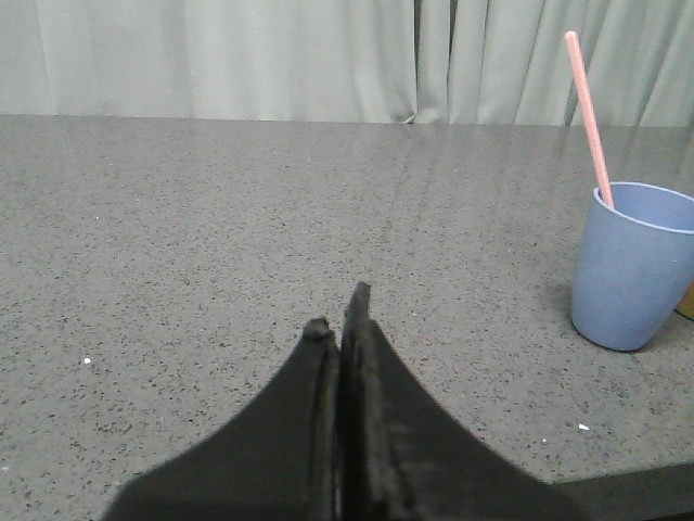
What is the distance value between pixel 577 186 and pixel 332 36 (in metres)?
0.39

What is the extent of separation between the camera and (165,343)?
1.171ft

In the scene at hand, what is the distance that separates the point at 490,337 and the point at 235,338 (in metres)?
0.18

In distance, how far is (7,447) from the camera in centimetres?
27.8

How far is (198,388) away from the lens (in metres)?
0.33

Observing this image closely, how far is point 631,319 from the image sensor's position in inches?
14.47

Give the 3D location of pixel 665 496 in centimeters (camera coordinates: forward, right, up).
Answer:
(28.6, 17.0, -13.9)

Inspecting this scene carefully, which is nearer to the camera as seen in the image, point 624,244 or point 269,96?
point 624,244

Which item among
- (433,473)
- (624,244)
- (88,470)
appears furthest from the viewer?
(624,244)

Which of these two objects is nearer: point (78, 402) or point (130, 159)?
point (78, 402)

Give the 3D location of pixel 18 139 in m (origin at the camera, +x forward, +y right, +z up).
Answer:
(0.657, -0.403, 0.119)

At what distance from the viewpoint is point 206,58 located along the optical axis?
74.9 centimetres

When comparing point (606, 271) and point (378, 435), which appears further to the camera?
point (606, 271)

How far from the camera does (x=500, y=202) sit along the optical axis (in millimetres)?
606

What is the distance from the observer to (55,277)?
413 millimetres

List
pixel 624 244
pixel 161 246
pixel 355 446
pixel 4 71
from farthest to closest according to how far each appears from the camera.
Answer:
pixel 4 71
pixel 161 246
pixel 624 244
pixel 355 446

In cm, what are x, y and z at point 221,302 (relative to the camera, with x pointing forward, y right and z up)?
(40.1, -9.5, -5.0)

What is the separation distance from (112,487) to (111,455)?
2.0cm

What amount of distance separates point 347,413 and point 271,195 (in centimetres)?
48.5

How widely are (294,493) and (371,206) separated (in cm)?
51.7

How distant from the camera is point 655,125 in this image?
3.125 ft

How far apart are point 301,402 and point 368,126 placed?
76.8 centimetres

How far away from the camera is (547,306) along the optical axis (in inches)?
16.93
